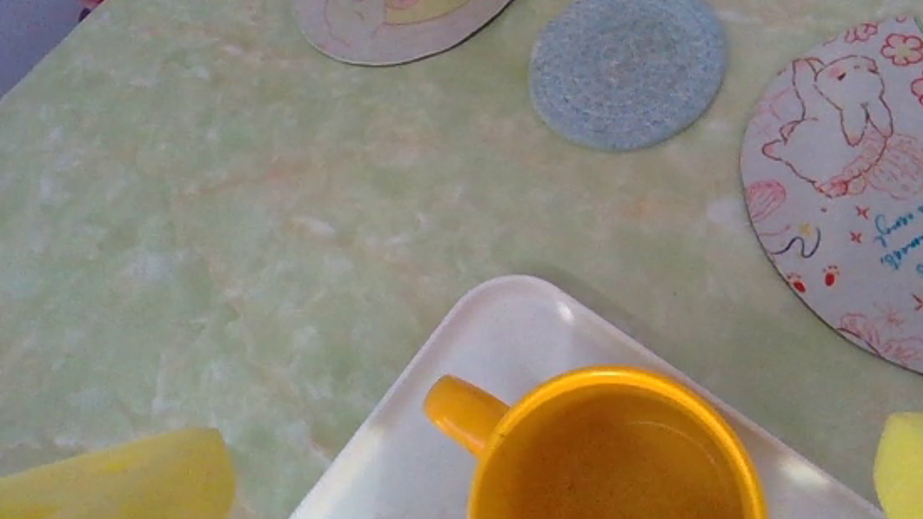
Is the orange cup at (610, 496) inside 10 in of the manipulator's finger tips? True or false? True
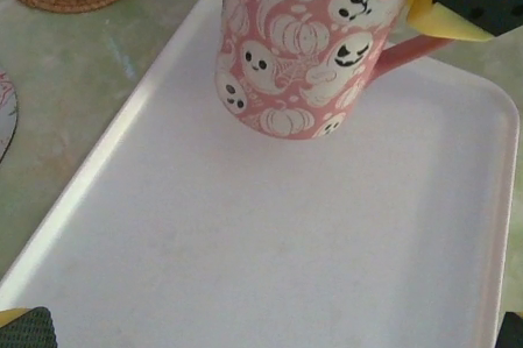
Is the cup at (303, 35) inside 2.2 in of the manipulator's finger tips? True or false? False
